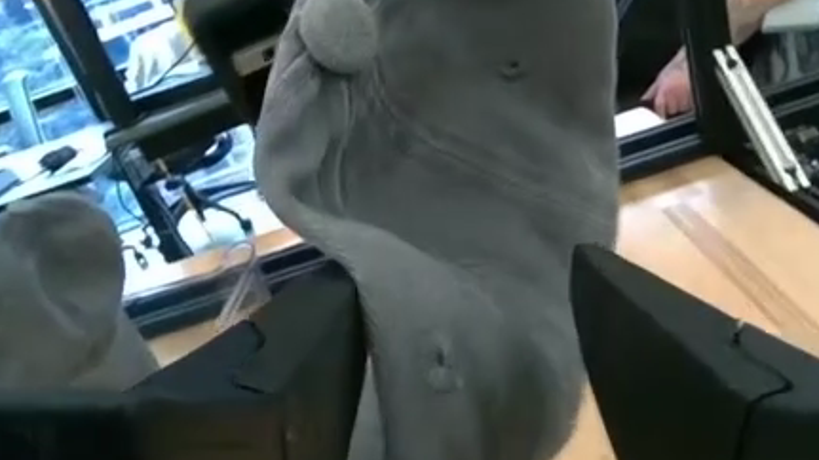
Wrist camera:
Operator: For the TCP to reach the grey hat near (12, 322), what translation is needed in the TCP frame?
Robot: Left: 0.300 m, down: 0.196 m, forward: 0.268 m.
